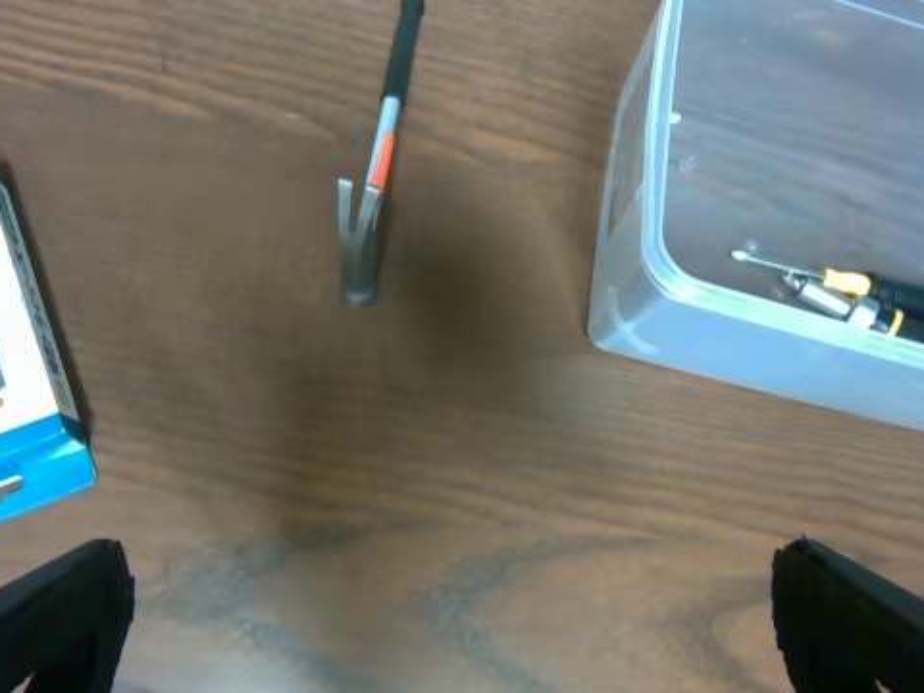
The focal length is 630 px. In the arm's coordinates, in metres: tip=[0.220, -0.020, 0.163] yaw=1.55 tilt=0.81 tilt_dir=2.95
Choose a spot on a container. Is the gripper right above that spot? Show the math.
Container: pixel (851, 133)
Going straight down, the gripper lands at: (393, 568)
Error right in the picture ≈ 0.262 m
Error up in the picture ≈ 0.248 m
Picture right, in the arm's axes = (cos(yaw), sin(yaw)) = (cos(1.55), sin(1.55)) = (0.021, 1.000)
Picture up, in the arm's axes = (-sin(yaw), cos(yaw)) = (-1.000, 0.021)
Move = error right × picture right + error up × picture up = 0.262 × (0.021, 1.000) + 0.248 × (-1.000, 0.021) = (-0.242, 0.267) m
New position = tip + move = (0.220, -0.020) + (-0.242, 0.267) = (-0.022, 0.247) m
Distance to move = √((-0.242)² + 0.267²) = 0.360 m
Lined up (within 0.02 m)? 0.360 ≥ 0.02, so no
